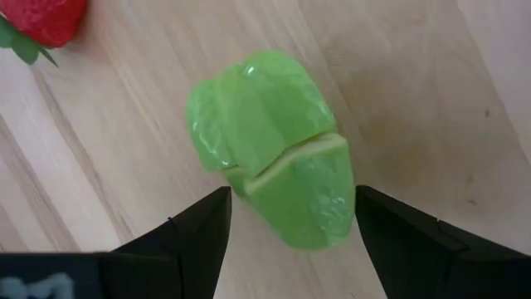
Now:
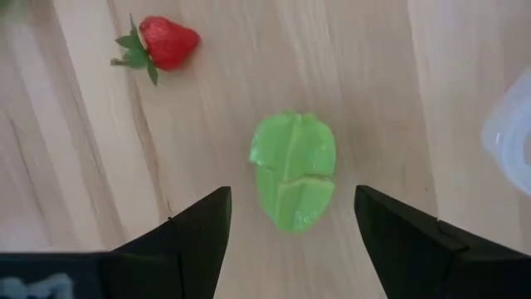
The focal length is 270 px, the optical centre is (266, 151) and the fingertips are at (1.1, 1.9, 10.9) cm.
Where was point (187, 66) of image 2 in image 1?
[87, 31]
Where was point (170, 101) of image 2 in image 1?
[88, 94]
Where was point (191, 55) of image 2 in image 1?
[87, 14]
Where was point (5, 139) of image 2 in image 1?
out of view
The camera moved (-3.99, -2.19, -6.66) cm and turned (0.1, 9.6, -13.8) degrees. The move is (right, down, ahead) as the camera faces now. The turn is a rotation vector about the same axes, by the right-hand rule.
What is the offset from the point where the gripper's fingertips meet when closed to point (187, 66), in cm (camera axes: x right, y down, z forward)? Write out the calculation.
In image 1: (87, 31)
Lens distortion: small
With the camera's turn undone = (87, 31) rotated by (-0.1, -9.6, 13.8) degrees = (54, -34)
Disparity in x = 54 - 187 = -133 px
Pixels from centre = 54 - 266 = -212 px
Depth = (focal length × move right - pixels from centre × move ahead) / disparity = (270 × (-3.99) - (-212) × (-6.66)) / (-133) = (-1077.3 - 1411.92) / (-133) = -2489.22 / (-133) = 18.7 cm
Right of the camera = (x - centre x) × depth / focal length = (187 - 266) × 18.7 / 270 = -5.5 cm
Down from the camera = (y - centre y) × depth / focal length = (66 - 151) × 18.7 / 270 = -5.9 cm
Offset = (right, down, depth) - fingertips = (-5.5, -5.9, 18.7) - (1.1, 1.9, 10.9) = (-6.6, -7.8, 7.8) cm
Would the fingertips close on that exact spot? no
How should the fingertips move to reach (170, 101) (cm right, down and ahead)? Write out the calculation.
In image 1: (88, 94)
Lens distortion: small
With the camera's turn undone = (88, 94) rotated by (-0.1, -9.6, 13.8) degrees = (37, 35)
Disparity in x = 37 - 170 = -133 px
Pixels from centre = 37 - 266 = -229 px
Depth = (focal length × move right - pixels from centre × move ahead) / disparity = (270 × (-3.99) - (-229) × (-6.66)) / (-133) = (-1077.3 - 1525.14) / (-133) = -2602.44 / (-133) = 19.6 cm
Right of the camera = (x - centre x) × depth / focal length = (170 - 266) × 19.6 / 270 = -7.0 cm
Down from the camera = (y - centre y) × depth / focal length = (101 - 151) × 19.6 / 270 = -3.6 cm
Offset = (right, down, depth) - fingertips = (-7.0, -3.6, 19.6) - (1.1, 1.9, 10.9) = (-8.1, -5.5, 8.7) cm
Would the fingertips close on that exact spot? no
